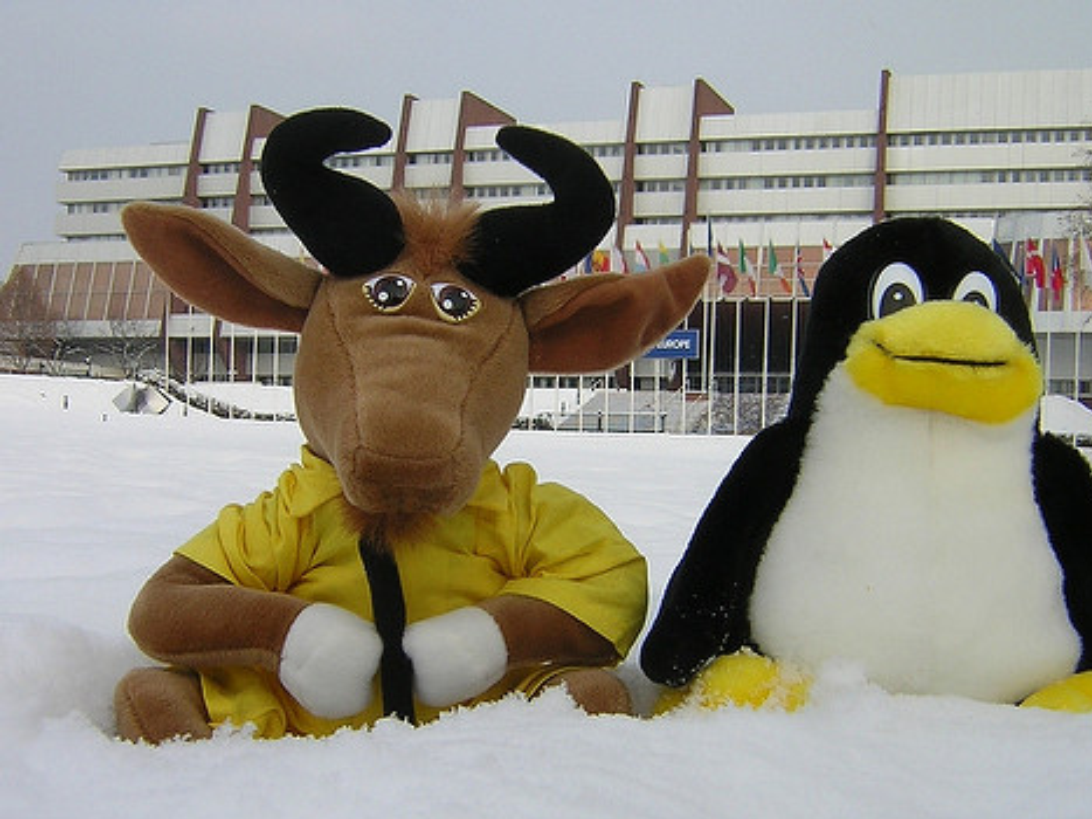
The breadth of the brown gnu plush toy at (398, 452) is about 34.2 cm.
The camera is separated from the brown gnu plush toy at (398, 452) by 80.2 cm.
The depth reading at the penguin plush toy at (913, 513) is 84.3 cm.
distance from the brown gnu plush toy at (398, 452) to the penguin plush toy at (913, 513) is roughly 27.9 cm
